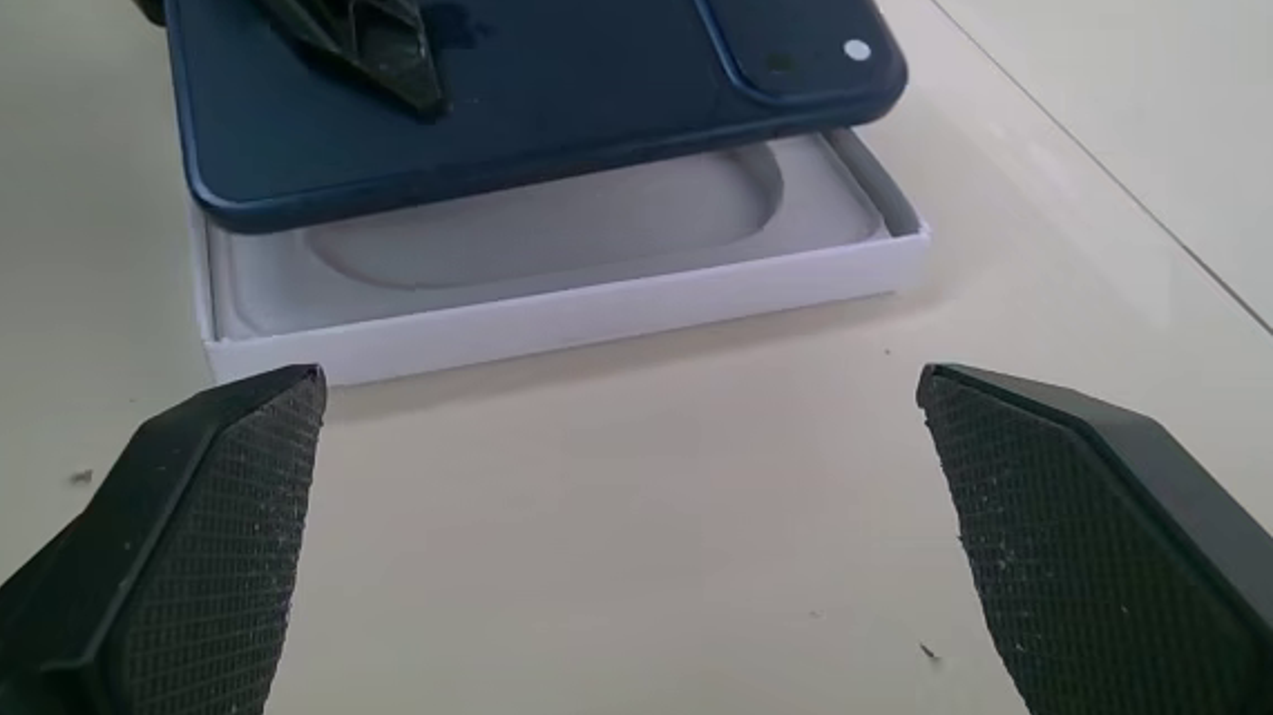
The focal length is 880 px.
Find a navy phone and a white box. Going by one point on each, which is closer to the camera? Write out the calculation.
Navy phone: pixel (619, 27), depth ≈ 18.7 cm
White box: pixel (793, 222), depth ≈ 23.2 cm
Comparison: 18.7 < 23.2
Closer to the camera: navy phone
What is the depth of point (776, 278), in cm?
21.8
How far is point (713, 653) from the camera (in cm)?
17.1
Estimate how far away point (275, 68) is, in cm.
17.2
